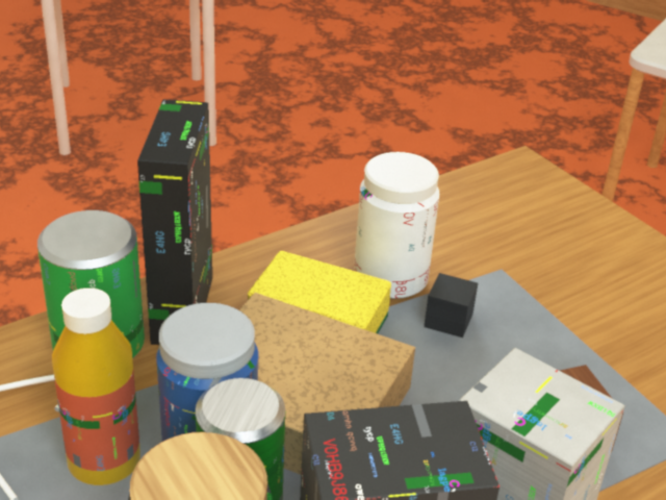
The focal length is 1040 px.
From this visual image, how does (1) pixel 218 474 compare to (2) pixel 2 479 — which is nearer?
(1) pixel 218 474

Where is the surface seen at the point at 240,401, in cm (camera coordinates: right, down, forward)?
(-5.4, 8.9, 61.2)

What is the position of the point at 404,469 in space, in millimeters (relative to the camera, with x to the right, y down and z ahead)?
(37, 114, 539)

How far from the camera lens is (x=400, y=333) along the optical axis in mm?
875

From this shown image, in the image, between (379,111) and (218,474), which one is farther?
(379,111)

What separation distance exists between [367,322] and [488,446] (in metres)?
0.215

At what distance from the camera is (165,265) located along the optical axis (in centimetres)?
80.0

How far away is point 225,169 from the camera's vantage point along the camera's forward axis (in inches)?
104.94

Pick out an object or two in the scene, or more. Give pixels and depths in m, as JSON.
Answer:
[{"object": "jar", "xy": [398, 221], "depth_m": 0.857}, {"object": "can", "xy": [93, 264], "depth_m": 0.757}, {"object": "bottle", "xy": [96, 391], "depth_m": 0.674}, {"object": "box", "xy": [176, 209], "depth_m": 0.769}]

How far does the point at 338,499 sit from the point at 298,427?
203 mm

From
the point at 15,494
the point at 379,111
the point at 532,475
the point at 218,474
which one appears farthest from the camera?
the point at 379,111

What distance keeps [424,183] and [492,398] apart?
0.856 feet

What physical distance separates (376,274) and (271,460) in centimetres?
31.0

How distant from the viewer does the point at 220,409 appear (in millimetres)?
606

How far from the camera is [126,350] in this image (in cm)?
68.5

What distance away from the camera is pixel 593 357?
2.830ft

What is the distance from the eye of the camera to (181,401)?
649mm

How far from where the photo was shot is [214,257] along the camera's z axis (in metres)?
0.950
